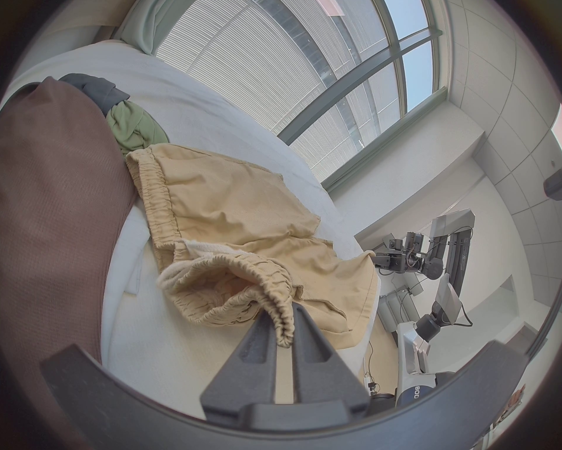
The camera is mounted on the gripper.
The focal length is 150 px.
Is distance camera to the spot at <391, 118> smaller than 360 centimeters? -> Yes
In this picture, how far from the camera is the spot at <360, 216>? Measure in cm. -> Approximately 193.7 centimeters
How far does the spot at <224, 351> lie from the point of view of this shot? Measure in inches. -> Approximately 4.6 inches
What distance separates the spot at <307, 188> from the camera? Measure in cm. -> Approximately 79.2 centimeters
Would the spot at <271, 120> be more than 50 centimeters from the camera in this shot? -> Yes
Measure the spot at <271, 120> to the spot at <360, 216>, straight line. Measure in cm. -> Approximately 161.9 centimeters
